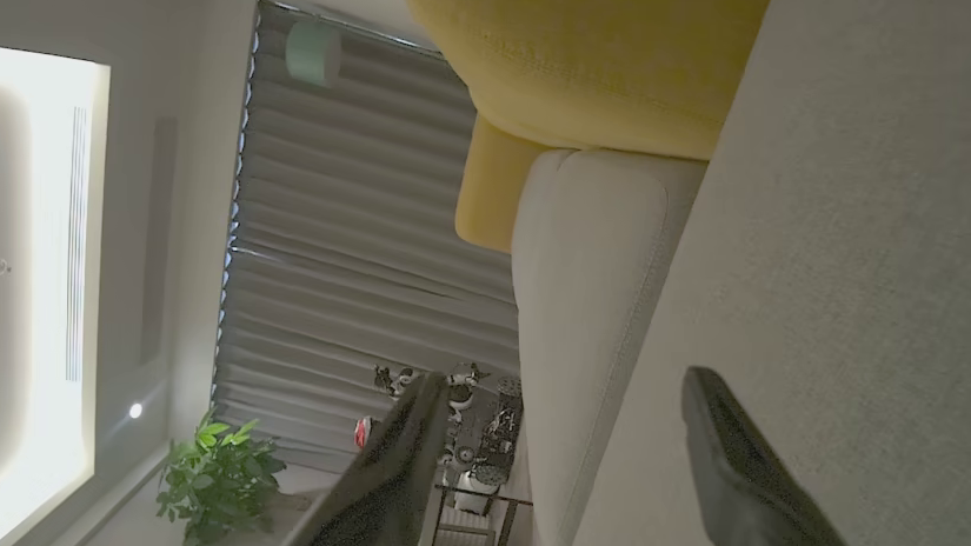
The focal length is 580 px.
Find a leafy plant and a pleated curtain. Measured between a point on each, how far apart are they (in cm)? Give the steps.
Leafy plant: pixel (215, 479), depth ≈ 334.0 cm
Pleated curtain: pixel (358, 259), depth ≈ 383.3 cm
Difference across the image ≈ 150.3 cm
Depth difference = 383.3 − 334.0 = 49.3 cm
Straight-line distance = √(difference across the image² + depth difference²) = √(150.3² + 49.3²) = 158.2 cm
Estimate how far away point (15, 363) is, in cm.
277.3
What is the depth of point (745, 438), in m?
0.088
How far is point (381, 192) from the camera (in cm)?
370.3
